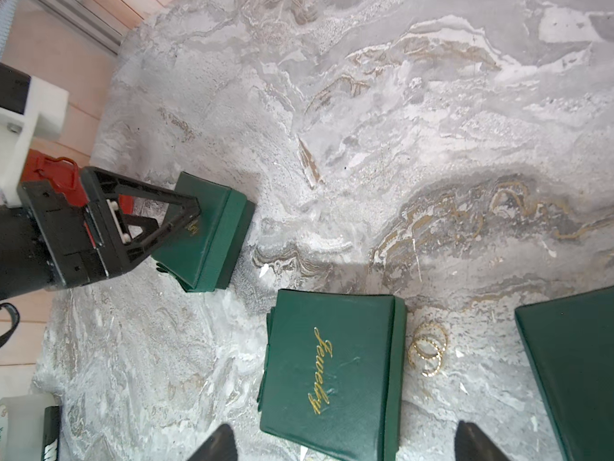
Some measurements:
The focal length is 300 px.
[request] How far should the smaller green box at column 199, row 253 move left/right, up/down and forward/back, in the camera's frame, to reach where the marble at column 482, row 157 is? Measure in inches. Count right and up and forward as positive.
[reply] (8.2, 2.1, -2.7)
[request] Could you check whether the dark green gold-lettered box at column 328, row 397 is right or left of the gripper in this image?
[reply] left
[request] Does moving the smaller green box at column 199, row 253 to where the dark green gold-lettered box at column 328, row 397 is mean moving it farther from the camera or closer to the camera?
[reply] closer
